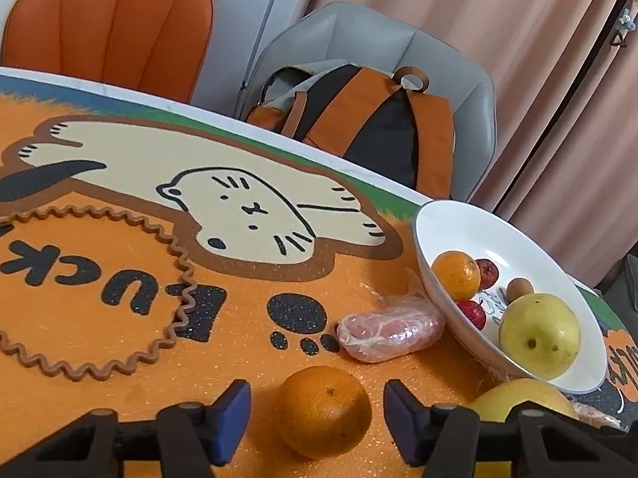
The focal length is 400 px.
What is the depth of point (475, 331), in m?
0.225
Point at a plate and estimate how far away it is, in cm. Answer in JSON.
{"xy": [445, 225], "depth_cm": 33.2}
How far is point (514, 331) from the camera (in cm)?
23.6
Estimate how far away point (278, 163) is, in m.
0.361
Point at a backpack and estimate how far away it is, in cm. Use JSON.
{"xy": [357, 113], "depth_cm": 60.7}
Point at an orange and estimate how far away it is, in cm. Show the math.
Location: (324, 409)
Edges: (276, 418), (370, 404)
Size in pixels = √((370 - 276)² + (418 - 404)²) = 95 px
Real size ≈ 4.0 cm
Depth = focal length × real size / size in pixels = 400 × 4.0 / 95 = 16.8 cm
